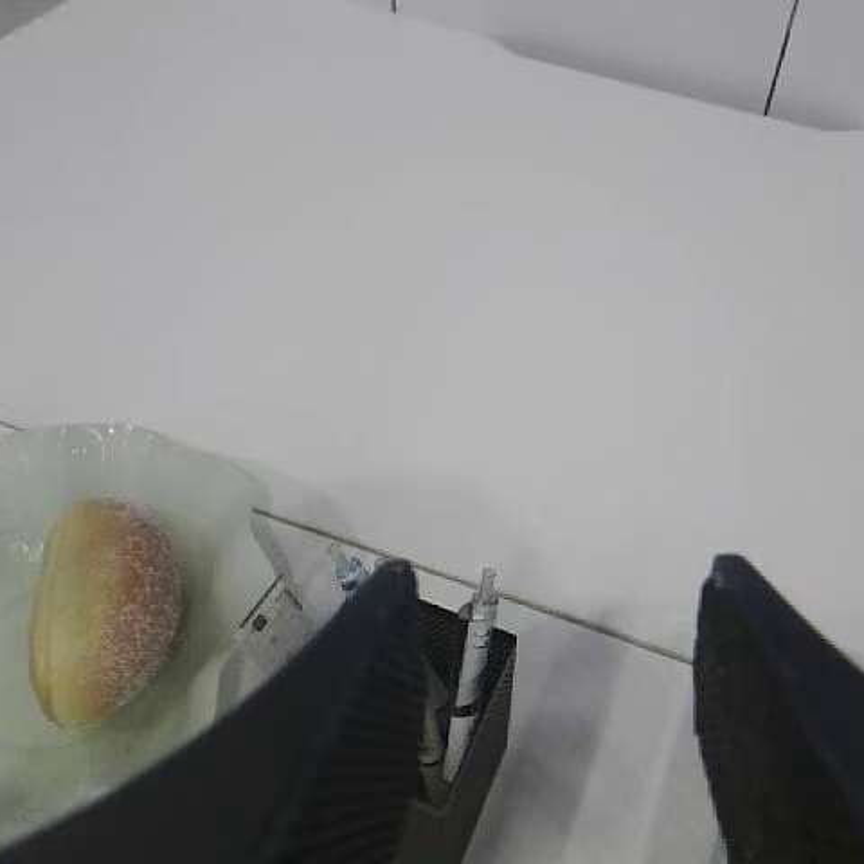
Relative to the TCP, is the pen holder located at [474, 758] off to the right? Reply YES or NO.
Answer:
NO.
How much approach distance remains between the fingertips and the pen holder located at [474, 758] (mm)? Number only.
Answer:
151
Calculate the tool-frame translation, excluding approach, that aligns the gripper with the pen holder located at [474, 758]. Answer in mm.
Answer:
left 29, then down 191
